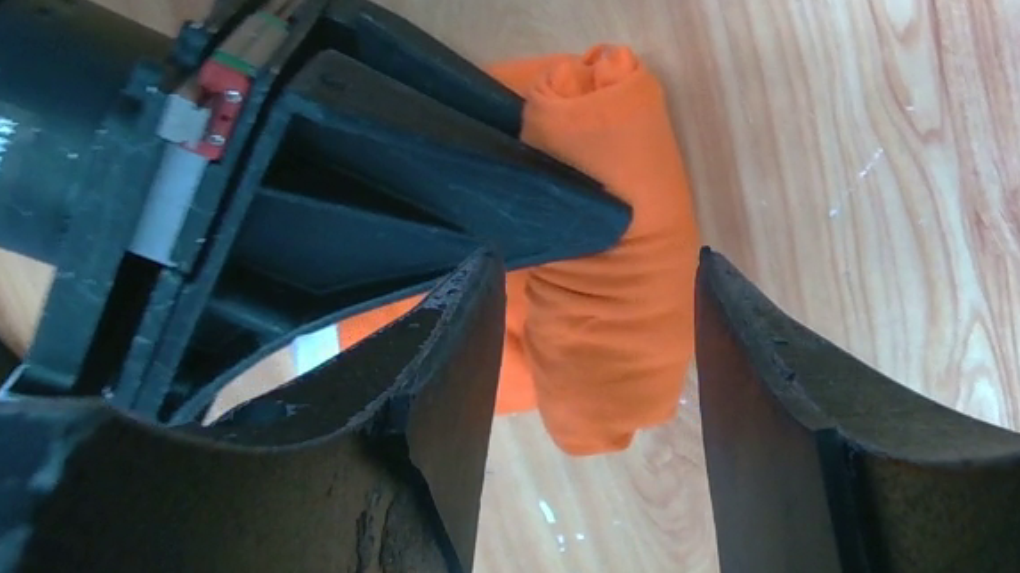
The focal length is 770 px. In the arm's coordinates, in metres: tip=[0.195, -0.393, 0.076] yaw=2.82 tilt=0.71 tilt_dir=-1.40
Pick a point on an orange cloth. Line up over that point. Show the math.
Orange cloth: pixel (600, 308)
Where the gripper would land: (677, 190)
Gap right in the image ≈ -0.013 m
Gap up in the image ≈ -0.028 m
Image right, in the arm's axes = (cos(yaw), sin(yaw)) = (cos(2.82), sin(2.82)) = (-0.949, 0.316)
Image up, in the arm's axes = (-sin(yaw), cos(yaw)) = (-0.316, -0.949)
Move = gap right × image right + gap up × image up = -0.013 × (-0.949, 0.316) + (-0.028) × (-0.316, -0.949) = (0.021, 0.022) m
Goal = tip + move = (0.195, -0.393) + (0.021, 0.022) = (0.216, -0.371) m
Length of the move = √(0.021² + 0.022²) = 0.030 m
Lined up already (within 0.02 m)? 0.030 ≥ 0.02, so no
